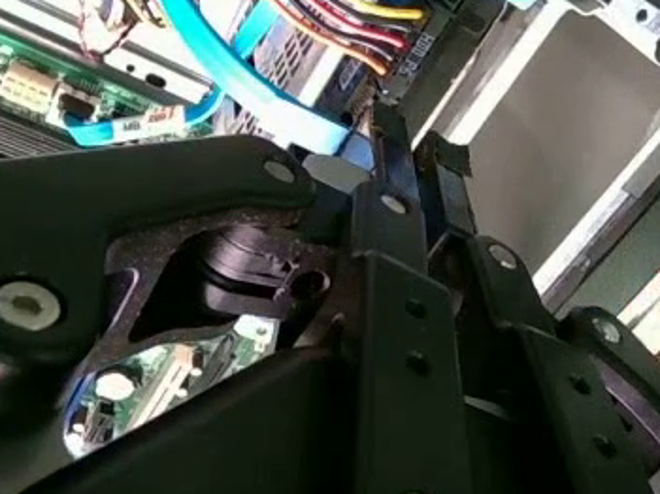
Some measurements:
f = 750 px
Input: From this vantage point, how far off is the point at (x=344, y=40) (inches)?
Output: about 6.7 inches
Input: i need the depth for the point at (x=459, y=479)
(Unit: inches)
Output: about 2.8 inches
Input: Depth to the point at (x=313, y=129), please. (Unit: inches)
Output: about 5.9 inches
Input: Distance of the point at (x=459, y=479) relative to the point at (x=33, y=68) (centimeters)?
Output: about 28.7 centimeters
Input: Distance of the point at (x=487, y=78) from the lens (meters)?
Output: about 0.185 meters
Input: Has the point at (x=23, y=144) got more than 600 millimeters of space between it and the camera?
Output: no
